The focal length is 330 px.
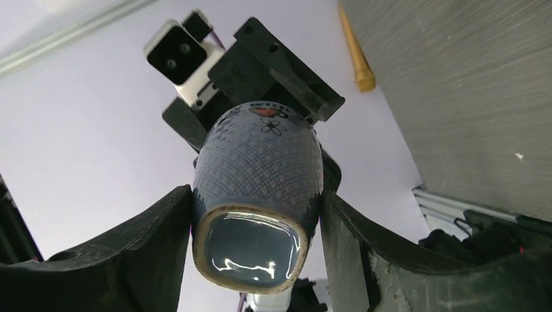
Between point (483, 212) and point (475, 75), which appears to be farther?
point (483, 212)

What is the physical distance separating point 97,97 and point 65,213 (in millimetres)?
310

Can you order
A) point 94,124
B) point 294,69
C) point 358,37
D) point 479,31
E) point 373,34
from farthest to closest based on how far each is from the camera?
point 94,124
point 358,37
point 373,34
point 479,31
point 294,69

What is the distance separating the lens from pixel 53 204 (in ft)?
2.672

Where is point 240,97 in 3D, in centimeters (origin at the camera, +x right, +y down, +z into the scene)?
(-2.8, -4.6, 25.5)

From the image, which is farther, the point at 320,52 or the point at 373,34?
the point at 320,52

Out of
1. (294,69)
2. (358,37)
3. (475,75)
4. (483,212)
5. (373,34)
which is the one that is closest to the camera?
(294,69)

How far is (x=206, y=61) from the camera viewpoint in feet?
0.942

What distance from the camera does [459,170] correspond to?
61.1 cm

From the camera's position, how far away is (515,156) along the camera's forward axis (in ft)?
1.517

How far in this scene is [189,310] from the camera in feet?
2.761

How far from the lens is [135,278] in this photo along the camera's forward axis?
0.244 ft

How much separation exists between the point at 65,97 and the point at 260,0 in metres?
0.550

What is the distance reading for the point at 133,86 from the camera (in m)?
0.813

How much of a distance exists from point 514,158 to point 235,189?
1.600 feet

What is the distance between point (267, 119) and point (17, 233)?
132.86 inches

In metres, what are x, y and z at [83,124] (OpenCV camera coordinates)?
(-0.488, -0.080, 0.810)

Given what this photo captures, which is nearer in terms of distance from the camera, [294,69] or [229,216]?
[229,216]

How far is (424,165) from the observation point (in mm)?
741

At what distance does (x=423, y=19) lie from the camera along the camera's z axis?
50.8 centimetres

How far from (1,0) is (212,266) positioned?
79.5 cm

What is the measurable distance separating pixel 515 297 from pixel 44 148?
986mm

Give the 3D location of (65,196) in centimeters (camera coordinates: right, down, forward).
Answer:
(-53.9, 10.5, 81.5)
